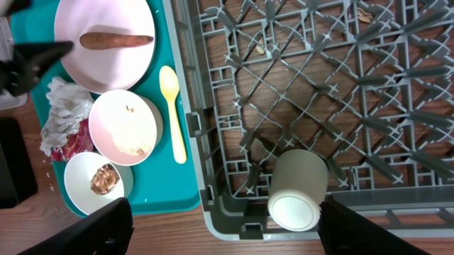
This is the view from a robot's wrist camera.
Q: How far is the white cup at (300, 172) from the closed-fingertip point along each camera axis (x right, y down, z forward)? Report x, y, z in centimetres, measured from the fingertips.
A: 8.9, 1.9, 17.6
